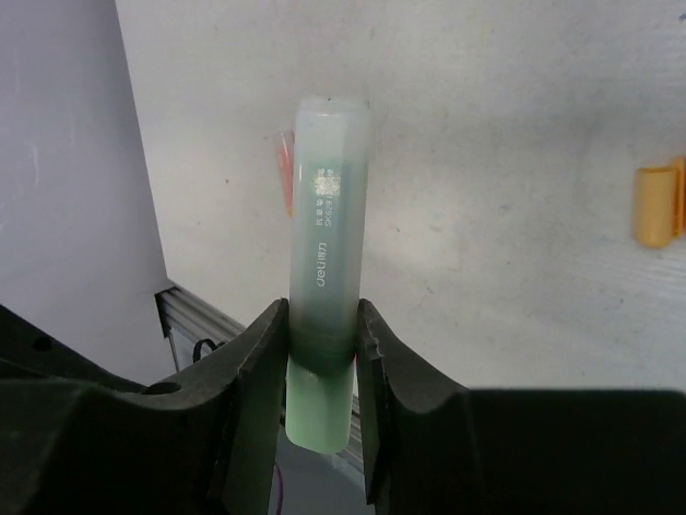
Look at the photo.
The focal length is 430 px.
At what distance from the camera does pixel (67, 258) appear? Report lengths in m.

0.697m

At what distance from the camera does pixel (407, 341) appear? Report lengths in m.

0.389m

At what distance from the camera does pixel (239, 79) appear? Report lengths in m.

0.458m

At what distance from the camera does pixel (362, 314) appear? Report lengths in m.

0.128m

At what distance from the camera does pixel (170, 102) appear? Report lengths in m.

0.583m

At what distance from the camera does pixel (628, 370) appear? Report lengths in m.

0.259m

